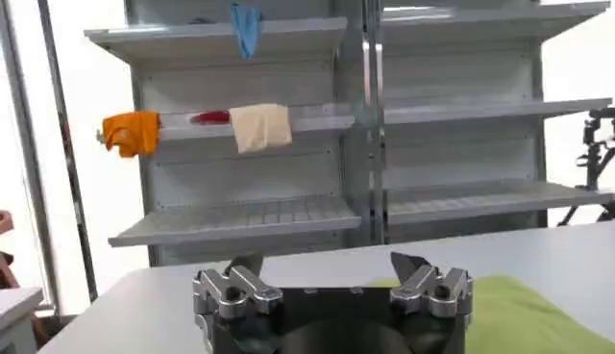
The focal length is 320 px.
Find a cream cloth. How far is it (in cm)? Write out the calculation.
Pixel: (260, 127)
Edges: (234, 131), (290, 123)
Apparent span = √((290 − 234)² + (131 − 123)²) = 57 px
Physical span ≈ 19.4 cm
Depth = focal length × physical span ÷ apparent span = 320 × 19.4 ÷ 57 = 108.9 cm
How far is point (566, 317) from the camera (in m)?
0.40
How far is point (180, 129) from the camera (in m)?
1.09
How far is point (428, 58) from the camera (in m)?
1.49
